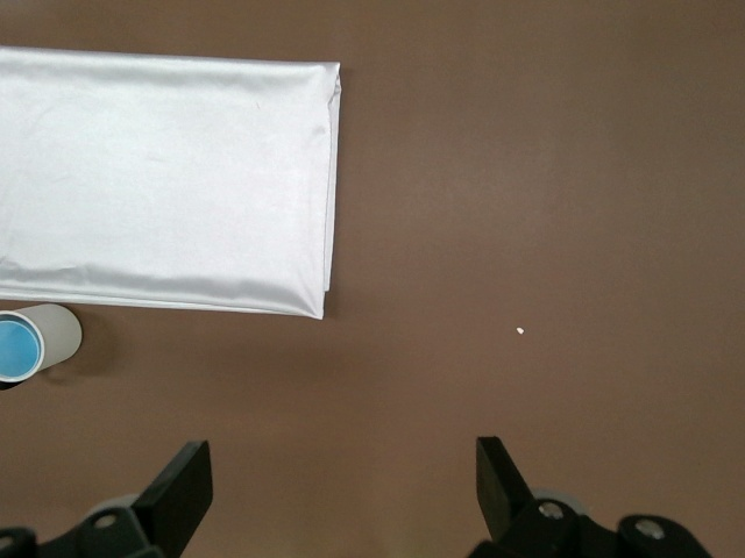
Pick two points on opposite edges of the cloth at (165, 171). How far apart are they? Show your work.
Actual size ~ 34.7 cm
Opposite edges: (159, 306), (171, 57)
Apparent size = sqrt((171 - 159)**2 + (306 - 57)**2) = 249 px
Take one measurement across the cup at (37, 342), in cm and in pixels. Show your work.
Actual size ~ 8.5 cm
Opposite edges: (32, 307), (42, 369)
Apparent size = sqrt((42 - 32)**2 + (369 - 307)**2) = 63 px
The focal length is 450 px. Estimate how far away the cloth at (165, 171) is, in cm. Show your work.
Distance from the camera = focal length * actual size / apparent size = 450 * 34.7 / 249 = 62.7 cm
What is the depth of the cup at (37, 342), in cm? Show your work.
Distance from the camera = focal length * actual size / apparent size = 450 * 8.5 / 63 = 60.7 cm
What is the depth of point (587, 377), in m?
0.651
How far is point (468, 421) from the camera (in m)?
0.663
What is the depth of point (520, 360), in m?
0.651
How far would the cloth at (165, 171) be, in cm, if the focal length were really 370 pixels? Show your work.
Distance from the camera = focal length * actual size / apparent size = 370 * 34.7 / 249 = 51.6 cm
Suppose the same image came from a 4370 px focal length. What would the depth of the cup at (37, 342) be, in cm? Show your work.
Distance from the camera = focal length * actual size / apparent size = 4370 * 8.5 / 63 = 589.6 cm
